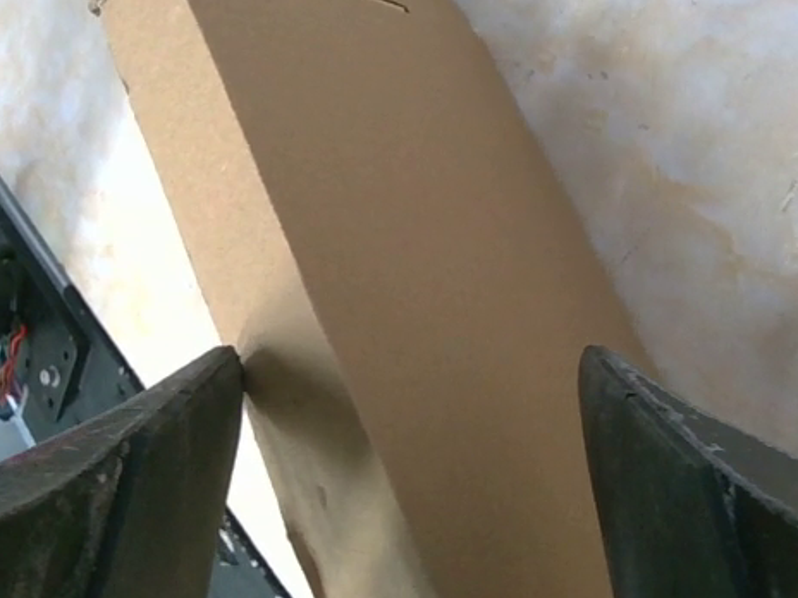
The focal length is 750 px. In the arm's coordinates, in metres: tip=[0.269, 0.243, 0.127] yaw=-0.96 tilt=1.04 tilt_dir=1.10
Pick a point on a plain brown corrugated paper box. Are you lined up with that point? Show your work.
Plain brown corrugated paper box: at (406, 289)
Going straight down, the gripper lands at: (410, 361)
Offset right in the image ~ -0.006 m
Offset up in the image ~ 0.014 m
Image right, in the arm's axes = (cos(yaw), sin(yaw)) = (cos(-0.96), sin(-0.96)) = (0.574, -0.819)
Image up, in the arm's axes = (-sin(yaw), cos(yaw)) = (0.819, 0.574)
Move = offset right * image right + offset up * image up = -0.006 * (0.574, -0.819) + 0.014 * (0.819, 0.574) = (0.008, 0.013) m
New position = tip + move = (0.269, 0.243) + (0.008, 0.013) = (0.277, 0.256) m
Length of the move = sqrt(0.008**2 + 0.013**2) = 0.015 m
Lined up (within 0.02 m)? 0.015 < 0.02, so yes
